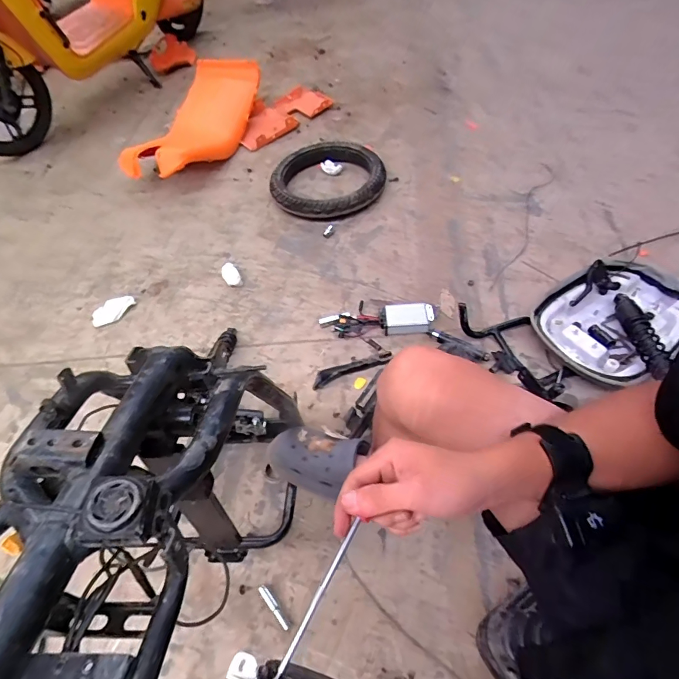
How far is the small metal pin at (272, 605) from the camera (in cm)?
72.9
